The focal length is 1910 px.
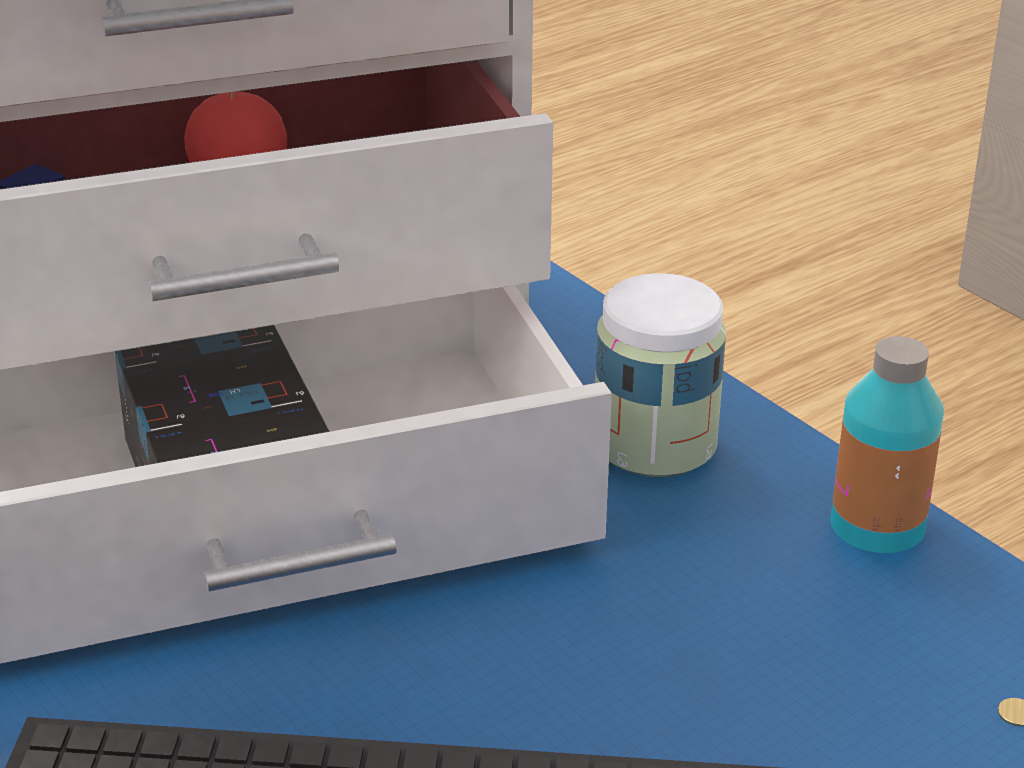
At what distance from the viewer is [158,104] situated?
1.229 meters

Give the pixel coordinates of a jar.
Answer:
[662, 372]

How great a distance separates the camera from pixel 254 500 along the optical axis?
1.019 metres

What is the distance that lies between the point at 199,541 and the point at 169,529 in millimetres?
19

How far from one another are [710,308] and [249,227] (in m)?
0.287

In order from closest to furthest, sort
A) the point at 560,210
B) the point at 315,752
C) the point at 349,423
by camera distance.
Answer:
1. the point at 315,752
2. the point at 349,423
3. the point at 560,210

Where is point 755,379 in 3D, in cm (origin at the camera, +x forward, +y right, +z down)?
(284.8, 36.3, -0.7)

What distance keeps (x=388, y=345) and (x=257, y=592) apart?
0.258 meters

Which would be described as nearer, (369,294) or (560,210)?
(369,294)

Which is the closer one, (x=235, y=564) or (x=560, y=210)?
(x=235, y=564)

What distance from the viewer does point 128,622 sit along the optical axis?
40.70 inches

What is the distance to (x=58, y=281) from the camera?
102.7cm

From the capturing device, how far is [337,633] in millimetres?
1065

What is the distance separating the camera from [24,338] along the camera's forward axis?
103.8 cm

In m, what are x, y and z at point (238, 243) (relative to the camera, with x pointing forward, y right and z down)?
(1.051, -0.150, -0.077)

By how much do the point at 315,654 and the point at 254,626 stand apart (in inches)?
1.69

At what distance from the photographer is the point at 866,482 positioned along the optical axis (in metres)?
1.107

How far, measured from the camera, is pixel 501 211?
43.12 inches
